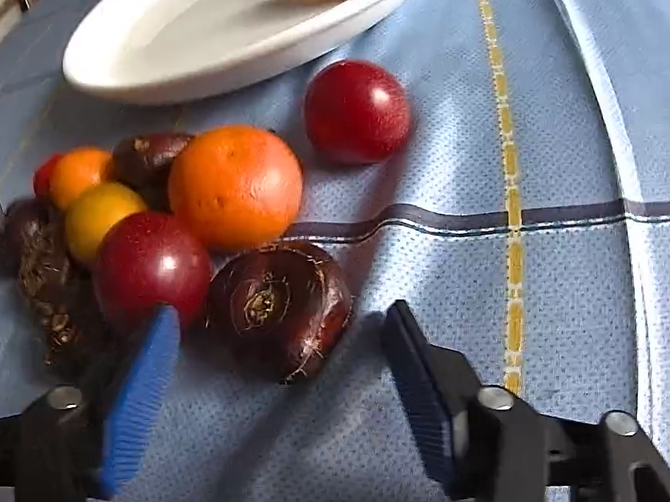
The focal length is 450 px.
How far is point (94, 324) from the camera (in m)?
0.139
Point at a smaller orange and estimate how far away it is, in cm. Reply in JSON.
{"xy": [85, 167], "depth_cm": 18.0}
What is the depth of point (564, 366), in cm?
9.7
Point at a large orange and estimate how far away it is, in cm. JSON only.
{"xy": [236, 184], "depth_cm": 13.9}
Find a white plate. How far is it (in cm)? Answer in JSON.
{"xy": [207, 18], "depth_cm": 28.8}
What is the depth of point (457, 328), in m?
0.117
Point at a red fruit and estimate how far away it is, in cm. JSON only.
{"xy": [354, 104], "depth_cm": 14.8}
